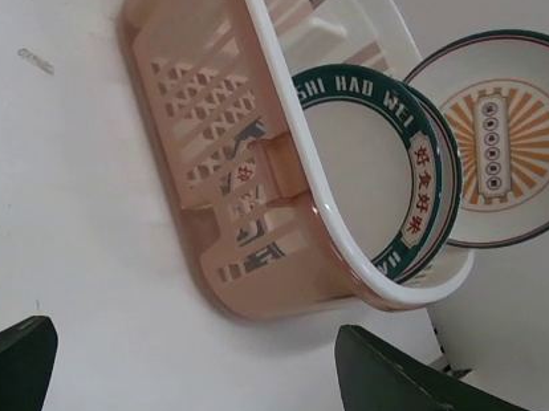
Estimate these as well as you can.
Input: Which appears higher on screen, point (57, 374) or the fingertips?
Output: the fingertips
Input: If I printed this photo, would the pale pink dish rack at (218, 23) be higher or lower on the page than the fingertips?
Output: higher
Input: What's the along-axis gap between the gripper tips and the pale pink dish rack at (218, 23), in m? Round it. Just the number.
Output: 0.31
